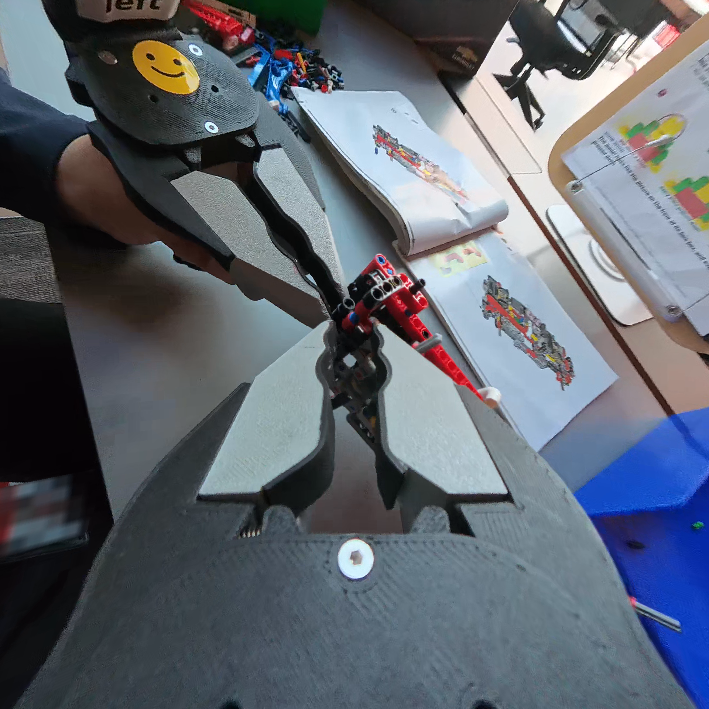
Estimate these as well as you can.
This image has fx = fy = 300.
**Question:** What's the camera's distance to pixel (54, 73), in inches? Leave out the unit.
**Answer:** 11.0

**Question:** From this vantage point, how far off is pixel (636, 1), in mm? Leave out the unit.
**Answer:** 1155

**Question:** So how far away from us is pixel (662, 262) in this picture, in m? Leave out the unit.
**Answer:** 0.357

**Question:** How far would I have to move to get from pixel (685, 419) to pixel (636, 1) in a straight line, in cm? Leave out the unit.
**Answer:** 179.6

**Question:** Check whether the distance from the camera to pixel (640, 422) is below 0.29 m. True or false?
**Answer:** False

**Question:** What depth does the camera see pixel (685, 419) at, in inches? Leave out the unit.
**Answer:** 13.9

